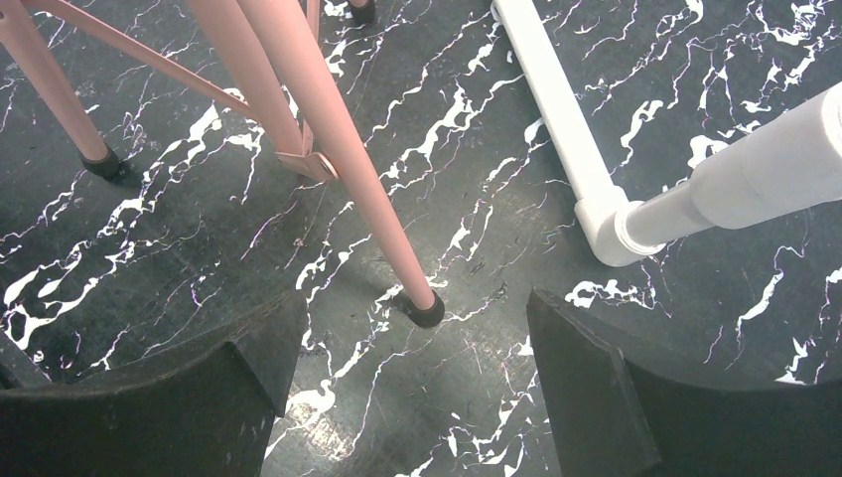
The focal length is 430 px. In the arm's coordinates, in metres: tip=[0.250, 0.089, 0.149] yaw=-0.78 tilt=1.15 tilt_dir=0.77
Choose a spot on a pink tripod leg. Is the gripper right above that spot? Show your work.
Pink tripod leg: at (22, 40)
Where the gripper would land: (406, 330)
Error right in the picture ~ -0.166 m
Error up in the picture ~ 0.111 m
Picture right, in the arm's axes = (cos(yaw), sin(yaw)) = (cos(-0.78), sin(-0.78)) = (0.711, -0.703)
Picture up, in the arm's axes = (-sin(yaw), cos(yaw)) = (0.703, 0.711)
Move = error right * picture right + error up * picture up = -0.166 * (0.711, -0.703) + 0.111 * (0.703, 0.711) = (-0.040, 0.196) m
New position = tip + move = (0.250, 0.089) + (-0.040, 0.196) = (0.210, 0.285) m
Distance to move = sqrt((-0.040)**2 + 0.196**2) = 0.200 m
Lined up (within 0.02 m)? 0.200 >= 0.02, so no
